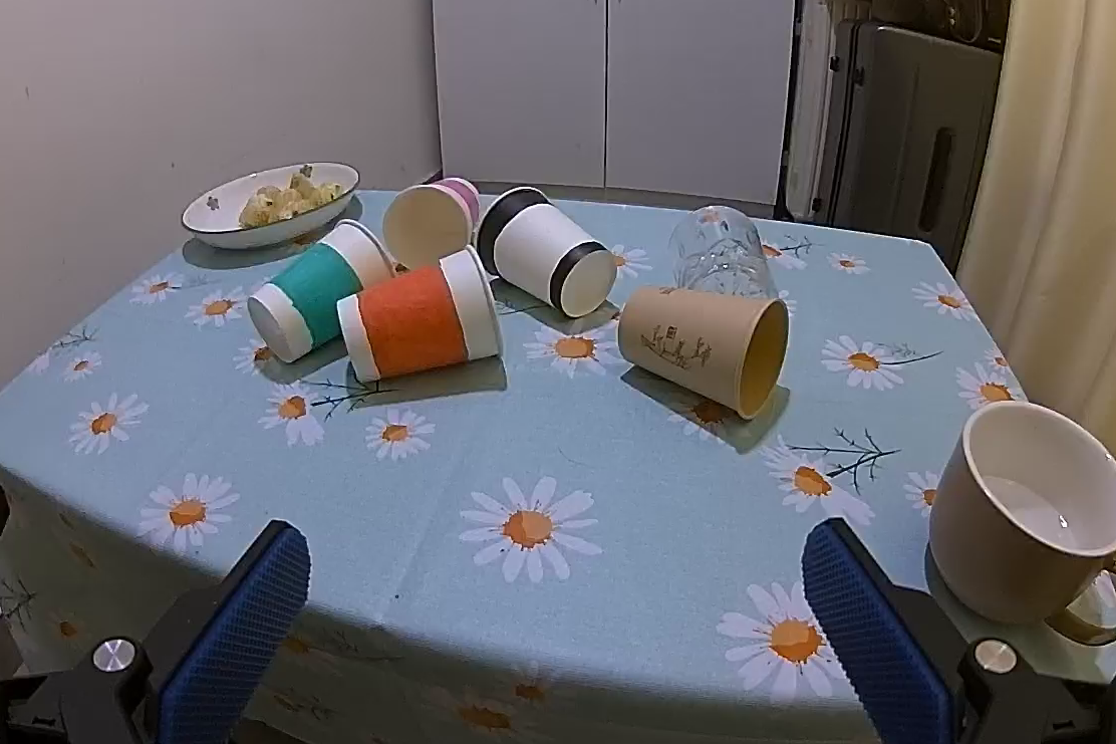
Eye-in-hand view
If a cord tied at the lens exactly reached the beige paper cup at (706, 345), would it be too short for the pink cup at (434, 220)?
yes

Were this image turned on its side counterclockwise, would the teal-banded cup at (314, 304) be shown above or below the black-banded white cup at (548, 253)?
below

